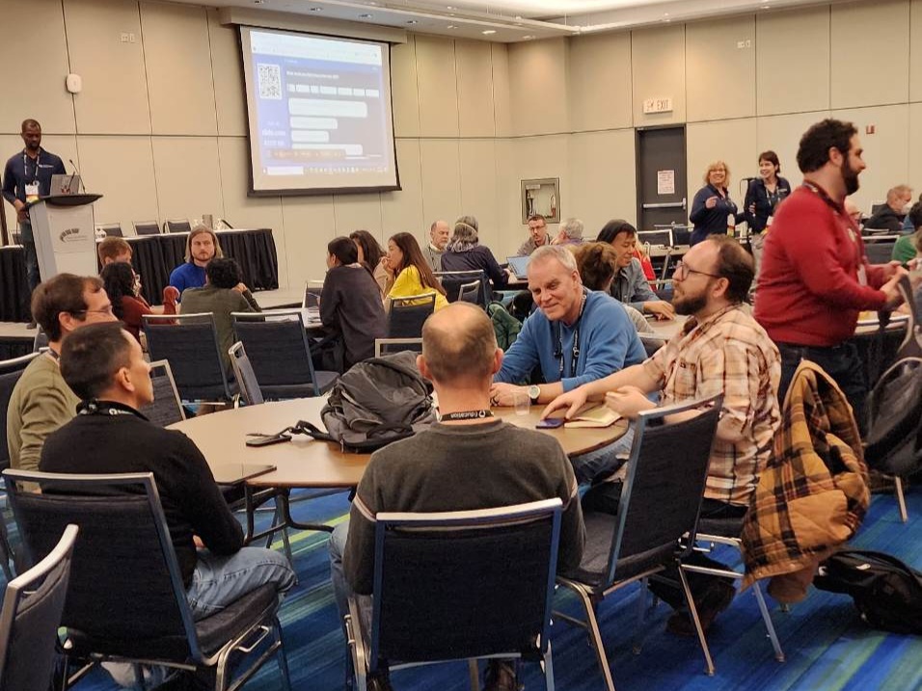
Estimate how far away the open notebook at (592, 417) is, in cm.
304.9
